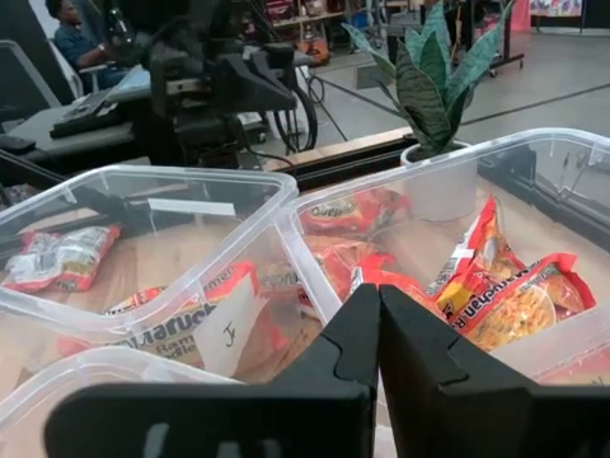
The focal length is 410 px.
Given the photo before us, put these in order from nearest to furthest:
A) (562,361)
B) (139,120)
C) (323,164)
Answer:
(562,361)
(323,164)
(139,120)

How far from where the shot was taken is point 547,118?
3.342 metres

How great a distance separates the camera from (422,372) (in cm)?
6.5

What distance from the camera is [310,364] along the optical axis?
6.5 centimetres

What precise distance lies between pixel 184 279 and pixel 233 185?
0.482 feet

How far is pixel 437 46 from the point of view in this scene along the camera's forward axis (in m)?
0.457

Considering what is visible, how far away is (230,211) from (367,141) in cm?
47.1

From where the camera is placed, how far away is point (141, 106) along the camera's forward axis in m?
0.958

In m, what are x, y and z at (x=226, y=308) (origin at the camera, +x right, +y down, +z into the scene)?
(-0.051, 0.053, 0.279)

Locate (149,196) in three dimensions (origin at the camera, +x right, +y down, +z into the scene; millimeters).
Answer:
(-162, -34, 444)

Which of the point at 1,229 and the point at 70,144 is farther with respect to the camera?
the point at 70,144

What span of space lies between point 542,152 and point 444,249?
12.9cm

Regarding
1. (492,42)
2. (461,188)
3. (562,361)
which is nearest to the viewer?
(562,361)

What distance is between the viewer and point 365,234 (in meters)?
0.343

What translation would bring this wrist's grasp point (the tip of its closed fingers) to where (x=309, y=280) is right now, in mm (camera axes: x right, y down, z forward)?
(-16, 8, 111)

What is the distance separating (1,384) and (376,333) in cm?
45.8

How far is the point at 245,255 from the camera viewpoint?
28.3cm

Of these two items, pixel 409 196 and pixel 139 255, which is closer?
pixel 409 196

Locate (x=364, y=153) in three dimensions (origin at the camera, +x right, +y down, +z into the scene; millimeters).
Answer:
(109, -137, 746)

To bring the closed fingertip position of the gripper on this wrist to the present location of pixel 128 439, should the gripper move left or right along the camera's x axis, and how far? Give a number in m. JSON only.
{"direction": "left", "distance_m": 0.034}

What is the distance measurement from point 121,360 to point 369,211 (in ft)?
0.669

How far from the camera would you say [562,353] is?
155 mm

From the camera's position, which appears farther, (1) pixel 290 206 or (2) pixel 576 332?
(1) pixel 290 206

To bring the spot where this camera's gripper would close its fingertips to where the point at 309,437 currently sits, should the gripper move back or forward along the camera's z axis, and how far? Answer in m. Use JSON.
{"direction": "back", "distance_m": 0.073}

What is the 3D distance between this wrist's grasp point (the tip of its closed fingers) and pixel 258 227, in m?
0.188

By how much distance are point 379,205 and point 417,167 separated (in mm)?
43

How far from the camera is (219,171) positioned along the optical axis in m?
0.382
